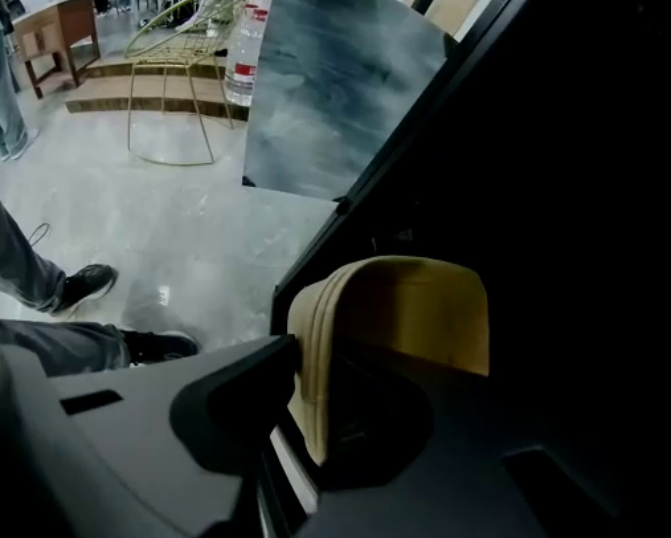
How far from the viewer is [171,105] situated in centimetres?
68.5

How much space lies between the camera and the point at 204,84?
0.775 meters

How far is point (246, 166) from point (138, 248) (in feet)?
1.774

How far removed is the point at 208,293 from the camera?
0.607 m

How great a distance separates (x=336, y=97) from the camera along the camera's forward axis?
486 millimetres

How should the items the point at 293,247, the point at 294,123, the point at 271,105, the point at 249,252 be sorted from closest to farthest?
1. the point at 271,105
2. the point at 294,123
3. the point at 249,252
4. the point at 293,247

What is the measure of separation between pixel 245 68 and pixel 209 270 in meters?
1.008

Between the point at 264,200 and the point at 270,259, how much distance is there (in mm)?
283

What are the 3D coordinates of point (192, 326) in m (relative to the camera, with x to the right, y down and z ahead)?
(-0.459, 0.203, 0.551)

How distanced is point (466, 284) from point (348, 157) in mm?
733

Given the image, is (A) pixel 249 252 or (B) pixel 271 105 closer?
(B) pixel 271 105

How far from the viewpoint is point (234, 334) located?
1.993ft

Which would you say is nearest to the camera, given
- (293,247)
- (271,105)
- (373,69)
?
(373,69)

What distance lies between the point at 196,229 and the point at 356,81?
766mm

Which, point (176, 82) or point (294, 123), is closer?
point (294, 123)

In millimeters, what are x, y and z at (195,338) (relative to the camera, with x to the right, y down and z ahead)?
(-444, 240, 544)

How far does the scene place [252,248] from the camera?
0.729 metres

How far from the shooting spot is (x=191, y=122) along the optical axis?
2.507 feet

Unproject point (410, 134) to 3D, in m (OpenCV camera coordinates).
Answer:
(0.067, -0.110, 0.142)

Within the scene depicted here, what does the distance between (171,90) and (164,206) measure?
32.96 inches

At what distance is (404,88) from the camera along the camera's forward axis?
46.5 centimetres

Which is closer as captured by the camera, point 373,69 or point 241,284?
point 373,69

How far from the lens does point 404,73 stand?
420 mm
